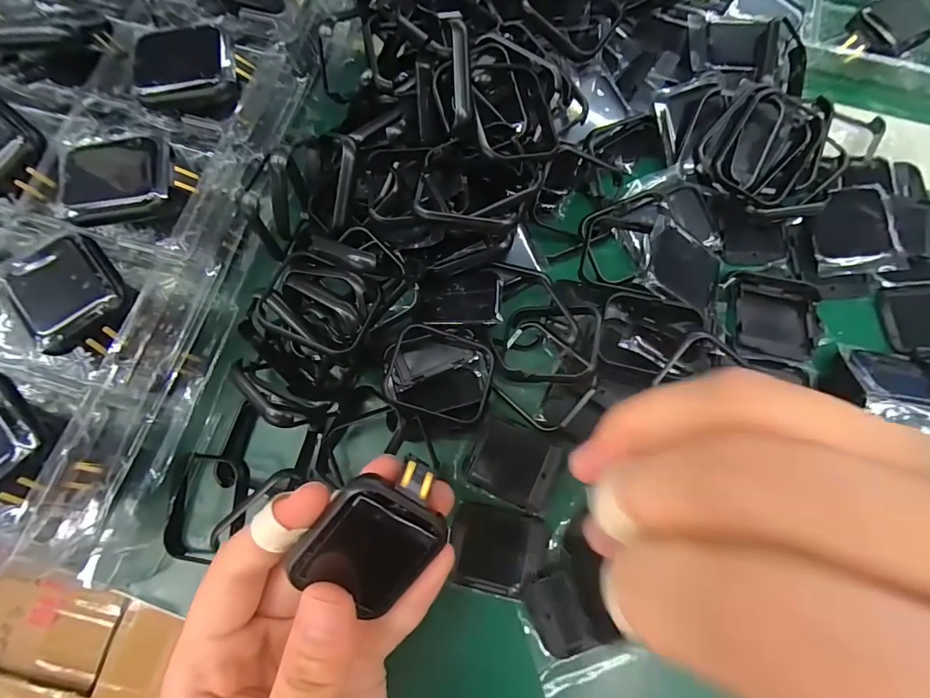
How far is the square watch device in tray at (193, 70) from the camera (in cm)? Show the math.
Endpoints: (132, 79), (240, 79)
True size: about 4.7 cm
Size in the image = 240 - 132 = 108 px
Focal length: about 450 px
Distance from the camera = focal length * true size / size in the image = 450 * 4.7 / 108 = 19.6 cm
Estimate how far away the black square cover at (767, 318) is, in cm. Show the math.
Endpoints: (727, 319), (815, 319)
True size: about 4.0 cm
Size in the image = 815 - 727 = 88 px
Distance from the camera = focal length * true size / size in the image = 450 * 4.0 / 88 = 20.5 cm
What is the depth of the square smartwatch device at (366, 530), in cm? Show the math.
Endpoints: (415, 459), (301, 590)
True size: about 5.4 cm
Size in the image = sqrt((415 - 301)^2 + (590 - 459)^2) = 174 px
Distance from the camera = focal length * true size / size in the image = 450 * 5.4 / 174 = 14.0 cm
